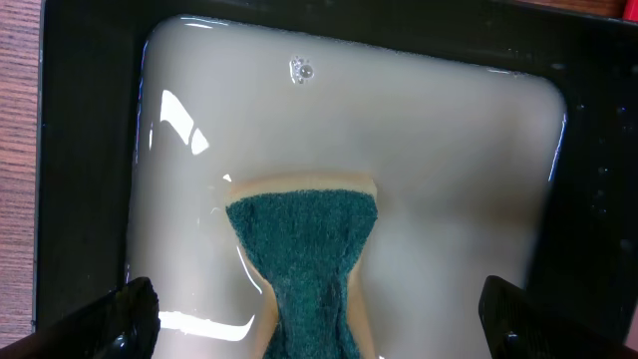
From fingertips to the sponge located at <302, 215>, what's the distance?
Approx. 2.6 cm.
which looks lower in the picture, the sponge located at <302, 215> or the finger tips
The finger tips.
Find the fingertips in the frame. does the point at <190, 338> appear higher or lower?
Lower.
